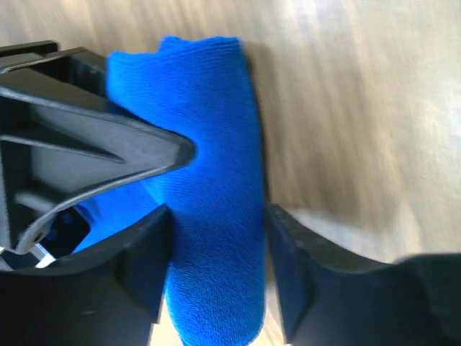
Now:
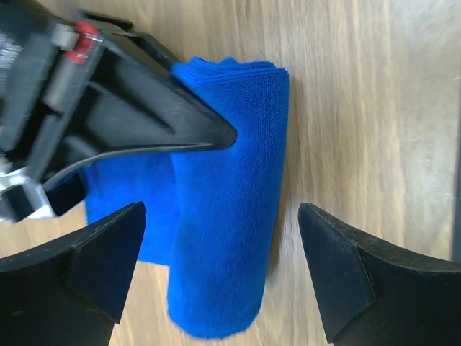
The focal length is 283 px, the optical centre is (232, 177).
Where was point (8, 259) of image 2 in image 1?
on the gripper
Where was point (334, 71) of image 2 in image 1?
[304, 100]
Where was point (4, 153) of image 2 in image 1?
out of view
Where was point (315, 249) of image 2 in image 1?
on the gripper
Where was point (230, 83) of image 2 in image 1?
moved
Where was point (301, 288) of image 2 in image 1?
hidden
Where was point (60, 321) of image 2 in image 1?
on the gripper
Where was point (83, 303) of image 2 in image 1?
on the gripper
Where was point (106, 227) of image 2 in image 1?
on the gripper
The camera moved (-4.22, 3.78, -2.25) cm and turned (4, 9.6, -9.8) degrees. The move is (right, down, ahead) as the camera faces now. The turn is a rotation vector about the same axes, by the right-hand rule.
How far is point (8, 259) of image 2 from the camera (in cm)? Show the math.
Same point in image 1: it moves with the camera, so can't triangulate
Depth by eye ≈ 7.8 cm
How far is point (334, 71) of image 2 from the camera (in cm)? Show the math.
Same point in image 1: (304, 100)
Lens distortion: small
With the camera's turn undone = (304, 100) rotated by (-4, -9.6, 9.8) degrees = (264, 132)
Disparity in x = 264 − 334 = -70 px
Pixels from centre = 264 − 232 = 32 px
Depth = (focal length × move right − pixels from centre × move ahead) ÷ disparity = (283 × (-4.22) − 32 × (-2.25)) ÷ (-70) = (-1194.26 − (-72)) ÷ (-70) = -1122.26 ÷ (-70) = 16.0 cm
